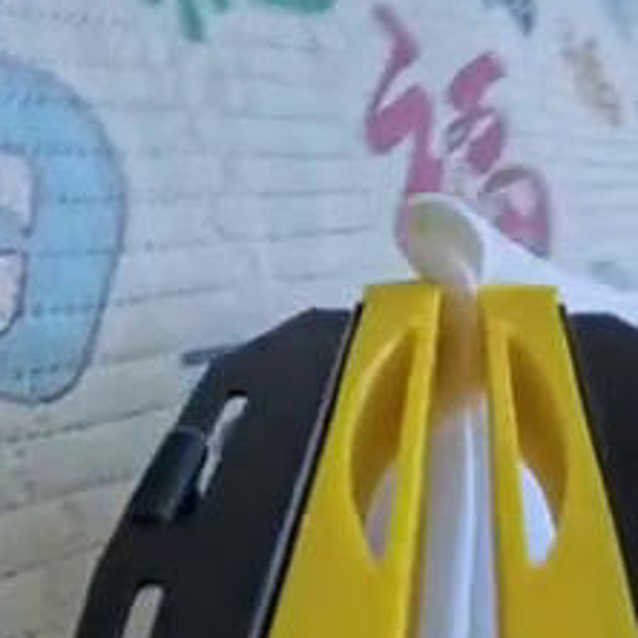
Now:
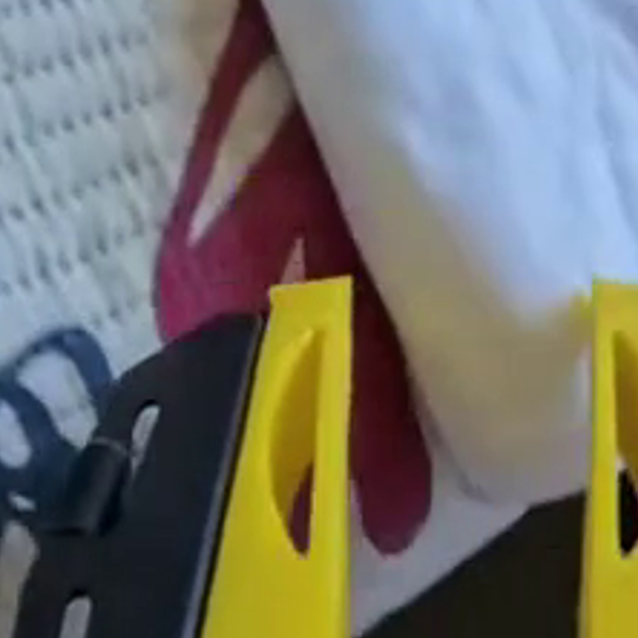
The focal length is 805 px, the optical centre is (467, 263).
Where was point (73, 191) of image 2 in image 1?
out of view
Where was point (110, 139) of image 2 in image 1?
out of view
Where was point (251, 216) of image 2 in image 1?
out of view
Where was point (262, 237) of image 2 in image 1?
out of view
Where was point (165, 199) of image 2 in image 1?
out of view
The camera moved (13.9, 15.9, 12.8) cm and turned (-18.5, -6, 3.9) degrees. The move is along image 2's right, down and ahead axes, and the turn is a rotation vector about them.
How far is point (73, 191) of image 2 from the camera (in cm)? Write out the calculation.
Same point in image 1: out of view, so can't triangulate
Depth ~ 13.8 cm
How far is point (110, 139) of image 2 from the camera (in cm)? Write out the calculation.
Same point in image 1: out of view, so can't triangulate
Depth ~ 14.4 cm
